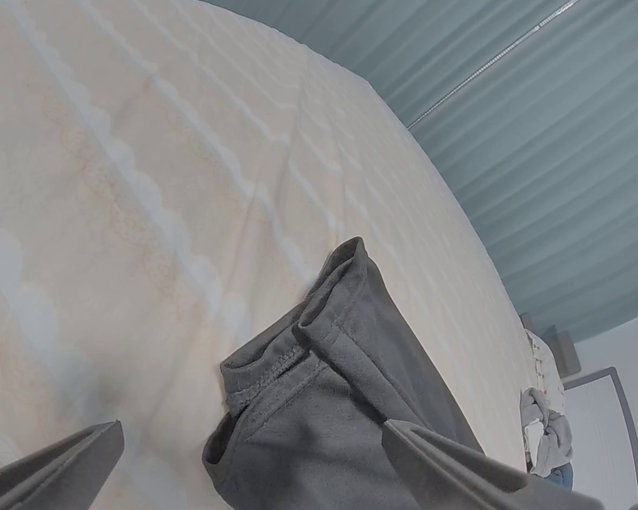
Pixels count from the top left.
- Give me the difference in range between the spot at pixel (339, 263) and the spot at pixel (135, 196), the first being farther. (Unit: centimetres)
- Approx. 8.7 cm
- Give me the difference in range between the spot at pixel (457, 252) and the spot at pixel (368, 313), the first being farther. (Unit: centimetres)
- Approx. 45.9 cm
- Give me the difference in range between the spot at pixel (460, 131) and the spot at pixel (279, 434), the first being farther. (Unit: centimetres)
- Approx. 124.2 cm
- How far is the spot at pixel (158, 466) from me, looking through this camera, in centimetres?
- Approx. 7.3 cm
